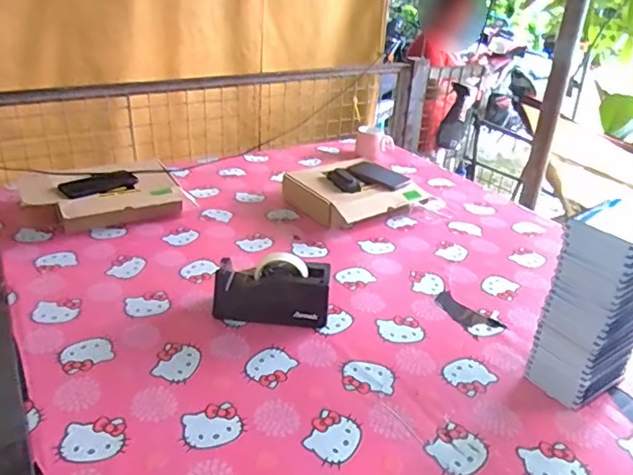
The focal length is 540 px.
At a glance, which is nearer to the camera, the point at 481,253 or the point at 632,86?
the point at 481,253

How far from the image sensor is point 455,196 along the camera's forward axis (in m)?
1.49

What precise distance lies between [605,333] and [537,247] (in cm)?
54.2

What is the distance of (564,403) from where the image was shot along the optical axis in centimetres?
80.5

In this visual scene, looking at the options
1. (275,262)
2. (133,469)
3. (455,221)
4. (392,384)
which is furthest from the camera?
(455,221)

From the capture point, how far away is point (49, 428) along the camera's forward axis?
72.2cm

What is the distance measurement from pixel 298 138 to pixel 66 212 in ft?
2.90

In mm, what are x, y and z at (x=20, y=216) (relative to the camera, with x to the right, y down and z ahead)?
(-701, -50, 1275)

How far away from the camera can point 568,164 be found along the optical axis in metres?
1.89

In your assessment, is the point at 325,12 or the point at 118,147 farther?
the point at 325,12

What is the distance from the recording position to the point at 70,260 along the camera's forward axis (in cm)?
111.4

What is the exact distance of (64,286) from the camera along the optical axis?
3.354 feet

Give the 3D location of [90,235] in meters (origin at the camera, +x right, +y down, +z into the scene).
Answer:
(-0.507, -0.005, 1.207)

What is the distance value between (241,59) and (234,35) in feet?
0.29

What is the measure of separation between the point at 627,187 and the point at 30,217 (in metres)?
1.82

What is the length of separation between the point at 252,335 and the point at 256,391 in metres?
0.13

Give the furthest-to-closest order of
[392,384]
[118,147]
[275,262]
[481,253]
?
[118,147], [481,253], [275,262], [392,384]

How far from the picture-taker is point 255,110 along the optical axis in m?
1.76

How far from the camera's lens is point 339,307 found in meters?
1.00

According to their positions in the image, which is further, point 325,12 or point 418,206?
point 325,12

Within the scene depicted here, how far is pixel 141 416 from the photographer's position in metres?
0.75

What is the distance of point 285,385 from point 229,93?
1.12m

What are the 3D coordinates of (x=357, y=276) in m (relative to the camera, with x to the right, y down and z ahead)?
(0.085, 0.082, 1.116)
